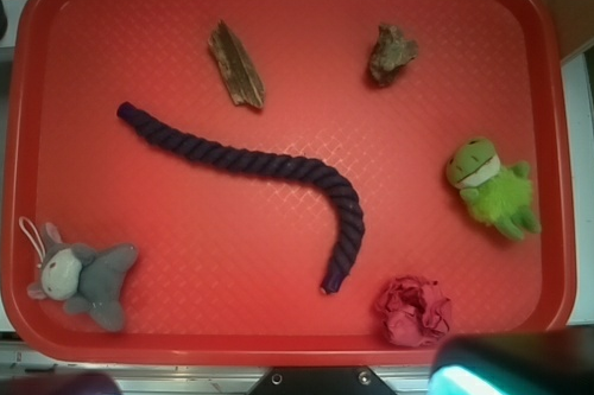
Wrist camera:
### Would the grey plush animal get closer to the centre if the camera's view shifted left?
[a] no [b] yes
b

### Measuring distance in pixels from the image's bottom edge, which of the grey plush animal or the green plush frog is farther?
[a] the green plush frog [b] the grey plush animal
a

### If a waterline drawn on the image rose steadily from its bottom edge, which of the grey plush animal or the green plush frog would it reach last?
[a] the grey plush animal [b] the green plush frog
b

